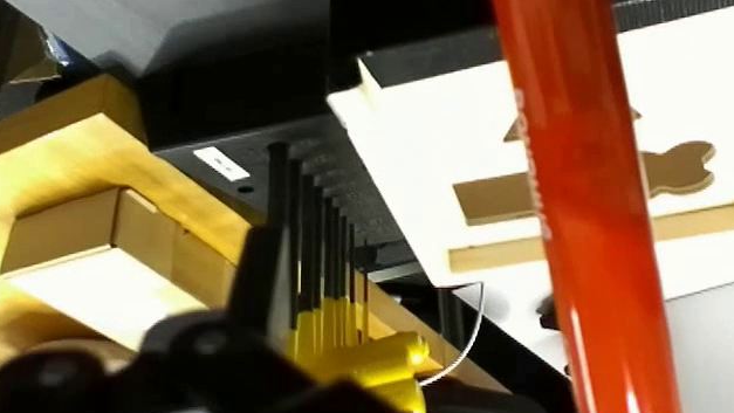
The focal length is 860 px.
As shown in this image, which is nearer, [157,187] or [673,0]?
[673,0]

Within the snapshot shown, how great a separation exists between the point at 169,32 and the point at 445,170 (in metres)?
0.200

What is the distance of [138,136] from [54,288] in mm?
126

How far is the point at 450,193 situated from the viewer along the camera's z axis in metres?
0.336

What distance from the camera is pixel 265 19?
0.440m

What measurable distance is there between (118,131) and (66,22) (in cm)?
6.7

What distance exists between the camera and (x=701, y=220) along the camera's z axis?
0.348 metres

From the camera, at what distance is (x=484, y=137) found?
0.996 feet

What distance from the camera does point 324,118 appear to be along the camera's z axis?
0.434 meters

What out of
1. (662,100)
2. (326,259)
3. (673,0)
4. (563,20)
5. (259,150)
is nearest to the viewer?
(563,20)

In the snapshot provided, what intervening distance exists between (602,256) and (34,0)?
0.360 metres

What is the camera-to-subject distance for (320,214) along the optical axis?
0.497 metres

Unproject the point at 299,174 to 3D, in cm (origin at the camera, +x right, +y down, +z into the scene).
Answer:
(-3.7, -1.8, 46.9)

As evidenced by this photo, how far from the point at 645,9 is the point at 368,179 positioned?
0.269 metres

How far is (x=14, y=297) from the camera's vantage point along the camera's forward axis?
0.645 metres

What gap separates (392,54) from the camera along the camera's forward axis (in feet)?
0.878

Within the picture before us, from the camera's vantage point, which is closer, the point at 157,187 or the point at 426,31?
the point at 426,31

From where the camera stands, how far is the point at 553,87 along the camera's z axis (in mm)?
148

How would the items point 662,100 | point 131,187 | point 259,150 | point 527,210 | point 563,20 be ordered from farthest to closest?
point 131,187, point 259,150, point 527,210, point 662,100, point 563,20

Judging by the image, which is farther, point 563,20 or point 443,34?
point 443,34

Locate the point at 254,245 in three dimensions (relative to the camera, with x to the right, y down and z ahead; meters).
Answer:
(-0.019, 0.006, 0.147)

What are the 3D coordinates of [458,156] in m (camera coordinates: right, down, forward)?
(0.033, -0.019, 0.313)

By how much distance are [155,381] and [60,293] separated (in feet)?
1.518
